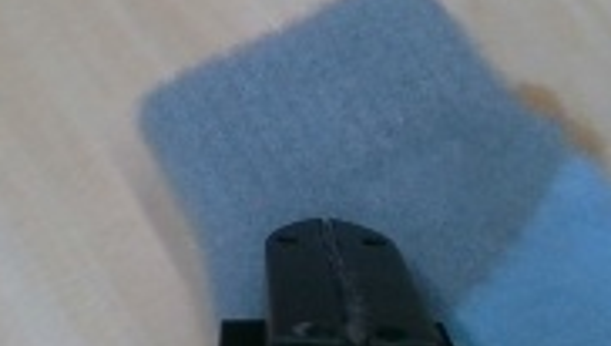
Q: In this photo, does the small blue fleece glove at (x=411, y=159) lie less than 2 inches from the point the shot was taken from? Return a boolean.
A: False
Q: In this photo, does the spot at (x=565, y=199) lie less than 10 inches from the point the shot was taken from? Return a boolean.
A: True
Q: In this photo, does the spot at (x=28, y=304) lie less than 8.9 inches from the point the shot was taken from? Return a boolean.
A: True
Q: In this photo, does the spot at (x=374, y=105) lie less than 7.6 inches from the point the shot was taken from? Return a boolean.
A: True
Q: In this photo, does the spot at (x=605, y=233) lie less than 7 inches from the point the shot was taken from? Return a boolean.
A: True
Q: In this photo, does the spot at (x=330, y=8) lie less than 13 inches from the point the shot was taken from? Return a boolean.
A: True
